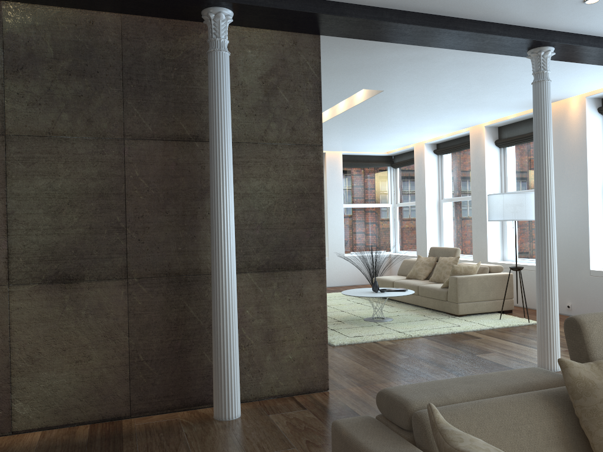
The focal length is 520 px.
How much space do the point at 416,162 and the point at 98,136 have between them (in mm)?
8286

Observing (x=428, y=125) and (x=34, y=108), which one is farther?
(x=428, y=125)

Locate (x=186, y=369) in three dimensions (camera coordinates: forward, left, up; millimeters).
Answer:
(3876, 850, -1069)

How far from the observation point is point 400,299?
8865 millimetres

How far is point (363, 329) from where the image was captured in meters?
6.64

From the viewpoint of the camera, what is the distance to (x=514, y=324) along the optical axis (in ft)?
22.0

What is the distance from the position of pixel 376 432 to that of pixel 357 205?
1044 centimetres

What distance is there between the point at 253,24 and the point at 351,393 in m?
2.98

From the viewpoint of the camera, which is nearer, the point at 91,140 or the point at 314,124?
the point at 91,140

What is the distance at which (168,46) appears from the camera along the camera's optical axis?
3.86 m

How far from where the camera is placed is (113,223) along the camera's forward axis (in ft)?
12.2

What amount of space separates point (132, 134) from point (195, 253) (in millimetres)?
976

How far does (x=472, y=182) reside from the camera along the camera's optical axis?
9273 millimetres

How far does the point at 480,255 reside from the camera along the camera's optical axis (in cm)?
911

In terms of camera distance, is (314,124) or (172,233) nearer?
(172,233)

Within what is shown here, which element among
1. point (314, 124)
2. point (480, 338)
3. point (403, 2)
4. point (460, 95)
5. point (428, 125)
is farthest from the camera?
point (428, 125)

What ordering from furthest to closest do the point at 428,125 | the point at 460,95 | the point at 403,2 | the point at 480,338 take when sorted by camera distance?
the point at 428,125 > the point at 460,95 > the point at 480,338 > the point at 403,2

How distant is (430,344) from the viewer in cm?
582

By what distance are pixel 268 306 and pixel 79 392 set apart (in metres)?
1.47

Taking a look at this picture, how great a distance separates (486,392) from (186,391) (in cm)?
251

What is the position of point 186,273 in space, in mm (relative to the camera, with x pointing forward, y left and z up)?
(3884, 852, -353)

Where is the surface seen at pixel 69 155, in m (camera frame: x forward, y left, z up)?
(3.62, 1.61, 0.49)

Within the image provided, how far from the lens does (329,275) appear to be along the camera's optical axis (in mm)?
11603
